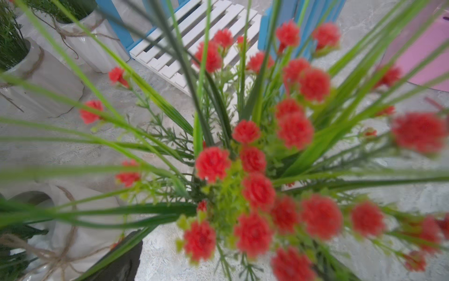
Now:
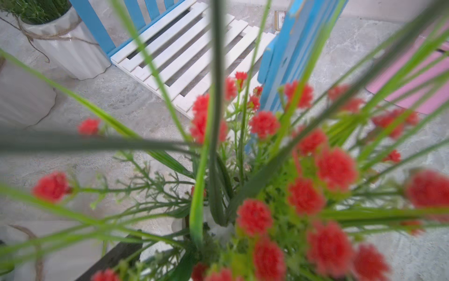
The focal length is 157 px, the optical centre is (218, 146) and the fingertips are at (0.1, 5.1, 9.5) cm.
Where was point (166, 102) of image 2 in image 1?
[178, 89]
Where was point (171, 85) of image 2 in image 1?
[183, 73]
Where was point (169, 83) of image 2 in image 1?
[181, 72]
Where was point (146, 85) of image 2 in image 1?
[161, 75]
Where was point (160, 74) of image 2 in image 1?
[173, 63]
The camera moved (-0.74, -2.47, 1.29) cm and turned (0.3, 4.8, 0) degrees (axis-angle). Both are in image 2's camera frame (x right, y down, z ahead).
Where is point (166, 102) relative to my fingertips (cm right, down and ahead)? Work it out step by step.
In image 1: (178, 89)
Lens distortion: small, but non-square pixels can throw off triangulation
Depth ≈ 25.0 cm
Right of the camera ≈ -8.4 cm
Down from the camera ≈ -6.6 cm
Offset = (right, down, depth) − fingertips = (-8.4, -6.6, 25.0) − (0.1, 5.1, 9.5) = (-8.5, -11.7, 15.5) cm
Is that point where the fingertips would close? no
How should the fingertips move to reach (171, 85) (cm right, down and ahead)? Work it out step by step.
In image 1: (183, 73)
Lens distortion: small, but non-square pixels can throw off triangulation
Depth ≈ 26.8 cm
Right of the camera ≈ -8.1 cm
Down from the camera ≈ -9.7 cm
Offset = (right, down, depth) − fingertips = (-8.1, -9.7, 26.8) − (0.1, 5.1, 9.5) = (-8.2, -14.8, 17.3) cm
Is that point where the fingertips would close? no
